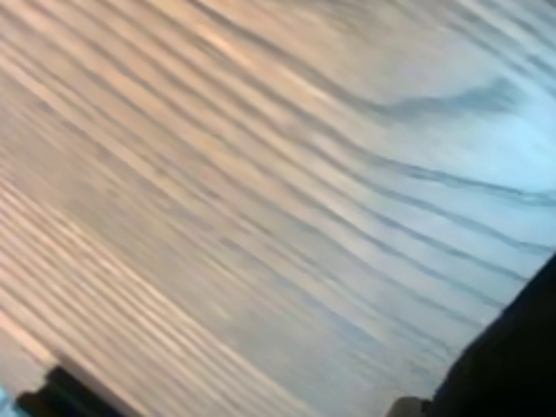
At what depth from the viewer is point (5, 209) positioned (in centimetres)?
25.2

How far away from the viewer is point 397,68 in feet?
0.415

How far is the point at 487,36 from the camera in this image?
112 millimetres

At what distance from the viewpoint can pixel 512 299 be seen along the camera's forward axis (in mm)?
137

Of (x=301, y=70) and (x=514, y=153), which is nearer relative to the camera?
(x=514, y=153)

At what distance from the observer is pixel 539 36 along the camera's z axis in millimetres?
106

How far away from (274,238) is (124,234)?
5.7 cm

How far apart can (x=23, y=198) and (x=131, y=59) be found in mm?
85

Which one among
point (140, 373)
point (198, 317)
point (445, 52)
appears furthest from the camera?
point (140, 373)

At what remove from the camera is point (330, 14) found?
0.426 feet

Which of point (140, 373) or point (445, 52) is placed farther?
point (140, 373)

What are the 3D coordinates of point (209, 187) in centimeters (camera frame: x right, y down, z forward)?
(-1.5, -0.5, 18.0)

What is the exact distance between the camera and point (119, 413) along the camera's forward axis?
28.4 centimetres

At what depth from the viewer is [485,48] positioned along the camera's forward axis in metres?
0.113

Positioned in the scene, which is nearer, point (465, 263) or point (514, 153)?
point (514, 153)

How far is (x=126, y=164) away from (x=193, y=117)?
0.034m

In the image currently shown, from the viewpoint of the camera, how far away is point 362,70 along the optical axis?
0.132 meters

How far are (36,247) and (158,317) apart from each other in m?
0.050

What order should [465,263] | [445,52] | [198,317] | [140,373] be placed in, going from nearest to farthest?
[445,52] < [465,263] < [198,317] < [140,373]

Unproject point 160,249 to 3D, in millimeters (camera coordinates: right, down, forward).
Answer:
(-30, 11, 208)

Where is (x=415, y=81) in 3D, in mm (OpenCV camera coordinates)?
(24, -22, 126)

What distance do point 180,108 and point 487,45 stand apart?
0.079m
